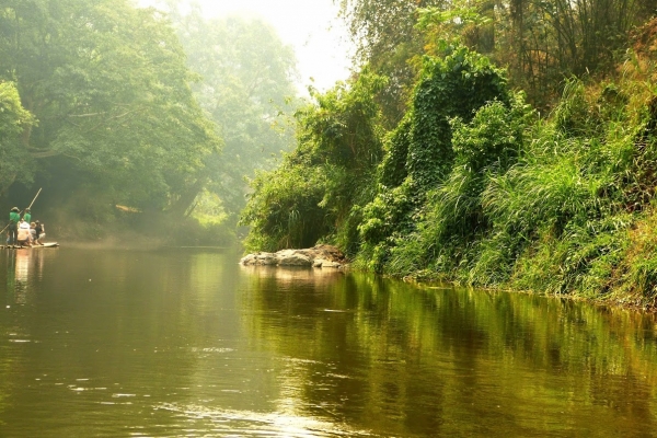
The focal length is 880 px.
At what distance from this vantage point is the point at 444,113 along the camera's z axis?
19984 mm

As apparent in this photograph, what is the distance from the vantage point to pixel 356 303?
11.0m

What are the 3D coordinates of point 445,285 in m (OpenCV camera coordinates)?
(2.01, 1.14, 15.18)

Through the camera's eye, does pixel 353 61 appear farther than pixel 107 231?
No

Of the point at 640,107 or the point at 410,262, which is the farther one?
the point at 410,262

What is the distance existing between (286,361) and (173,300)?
5.00 meters

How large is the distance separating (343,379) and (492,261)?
9.83 m

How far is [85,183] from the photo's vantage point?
47750mm

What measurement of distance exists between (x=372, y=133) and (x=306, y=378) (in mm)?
20256

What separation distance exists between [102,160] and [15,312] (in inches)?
1459

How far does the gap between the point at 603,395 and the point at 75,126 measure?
42.0 metres

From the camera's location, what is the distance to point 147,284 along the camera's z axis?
13805mm

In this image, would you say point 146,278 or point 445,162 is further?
point 445,162

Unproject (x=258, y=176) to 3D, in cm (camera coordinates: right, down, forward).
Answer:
(-222, -134, 2802)

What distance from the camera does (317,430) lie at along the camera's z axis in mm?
4215

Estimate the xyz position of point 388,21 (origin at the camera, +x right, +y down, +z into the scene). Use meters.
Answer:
(1.94, -6.43, 28.59)

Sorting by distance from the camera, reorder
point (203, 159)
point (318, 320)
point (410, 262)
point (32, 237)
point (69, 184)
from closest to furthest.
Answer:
1. point (318, 320)
2. point (410, 262)
3. point (32, 237)
4. point (69, 184)
5. point (203, 159)

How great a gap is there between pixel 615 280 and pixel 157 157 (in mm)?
38652

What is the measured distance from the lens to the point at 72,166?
4675cm

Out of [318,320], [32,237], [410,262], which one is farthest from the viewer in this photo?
[32,237]

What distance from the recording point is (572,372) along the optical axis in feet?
19.9

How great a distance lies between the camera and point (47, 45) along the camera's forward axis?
42719 mm

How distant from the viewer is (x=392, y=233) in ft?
62.5
